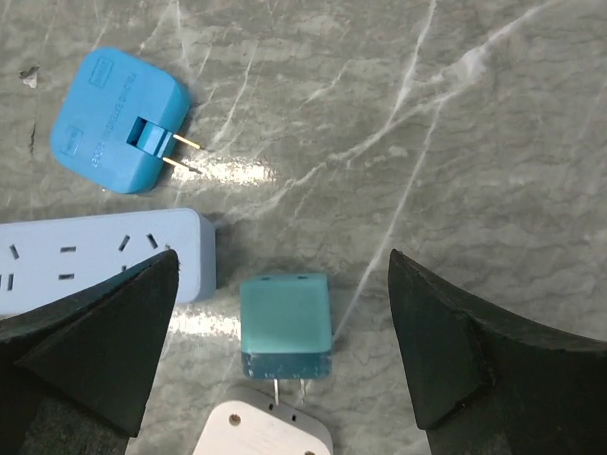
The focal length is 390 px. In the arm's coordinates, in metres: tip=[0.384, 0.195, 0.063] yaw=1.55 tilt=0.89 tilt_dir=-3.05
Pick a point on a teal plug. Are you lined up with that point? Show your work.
Teal plug: at (285, 319)
Going straight down, the gripper lands at: (298, 249)
Offset right in the picture ≈ -0.002 m
Offset up in the picture ≈ -0.029 m
Picture right, in the arm's axes = (cos(yaw), sin(yaw)) = (cos(1.55), sin(1.55)) = (0.021, 1.000)
Picture up, in the arm's axes = (-sin(yaw), cos(yaw)) = (-1.000, 0.021)
Move = offset right × picture right + offset up × picture up = -0.002 × (0.021, 1.000) + (-0.029) × (-1.000, 0.021) = (0.029, -0.003) m
Target = tip + move = (0.384, 0.195) + (0.029, -0.003) = (0.413, 0.192) m
Length of the move = √(0.029² + (-0.003)²) = 0.029 m
Lined up (within 0.02 m)? 0.029 ≥ 0.02, so no
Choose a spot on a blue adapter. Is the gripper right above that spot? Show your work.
Blue adapter: at (123, 112)
Going straight down, the gripper lands at: (298, 249)
Offset right in the picture ≈ -0.084 m
Offset up in the picture ≈ 0.068 m
Picture right, in the arm's axes = (cos(yaw), sin(yaw)) = (cos(1.55), sin(1.55)) = (0.021, 1.000)
Picture up, in the arm's axes = (-sin(yaw), cos(yaw)) = (-1.000, 0.021)
Move = offset right × picture right + offset up × picture up = -0.084 × (0.021, 1.000) + 0.068 × (-1.000, 0.021) = (-0.070, -0.083) m
Target = tip + move = (0.384, 0.195) + (-0.070, -0.083) = (0.314, 0.112) m
Length of the move = √((-0.070)² + (-0.083)²) = 0.109 m
Lined up (within 0.02 m)? 0.109 ≥ 0.02, so no
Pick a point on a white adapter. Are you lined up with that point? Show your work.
White adapter: at (248, 424)
Going straight down, the gripper lands at: (298, 249)
Offset right in the picture ≈ -0.022 m
Offset up in the picture ≈ -0.083 m
Picture right, in the arm's axes = (cos(yaw), sin(yaw)) = (cos(1.55), sin(1.55)) = (0.021, 1.000)
Picture up, in the arm's axes = (-sin(yaw), cos(yaw)) = (-1.000, 0.021)
Move = offset right × picture right + offset up × picture up = -0.022 × (0.021, 1.000) + (-0.083) × (-1.000, 0.021) = (0.083, -0.024) m
Target = tip + move = (0.384, 0.195) + (0.083, -0.024) = (0.467, 0.171) m
Length of the move = √(0.083² + (-0.024)²) = 0.086 m
Lined up (within 0.02 m)? 0.086 ≥ 0.02, so no
